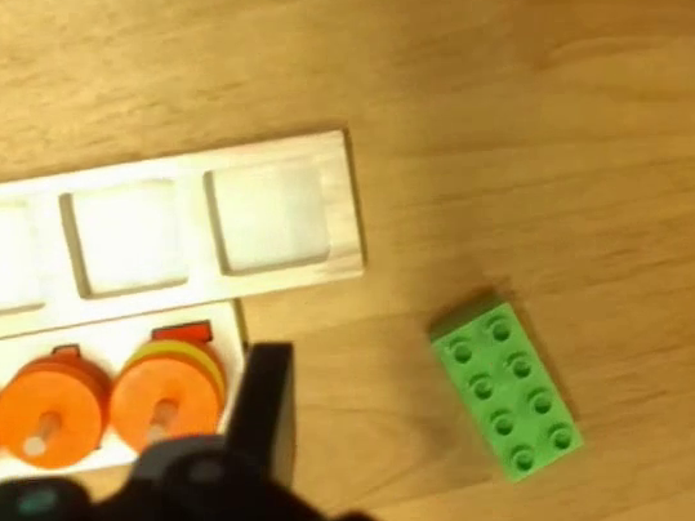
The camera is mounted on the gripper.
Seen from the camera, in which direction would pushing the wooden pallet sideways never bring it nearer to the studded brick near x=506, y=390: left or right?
Left.
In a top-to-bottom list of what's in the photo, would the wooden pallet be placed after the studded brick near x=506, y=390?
No.
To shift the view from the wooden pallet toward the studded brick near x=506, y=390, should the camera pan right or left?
Right.
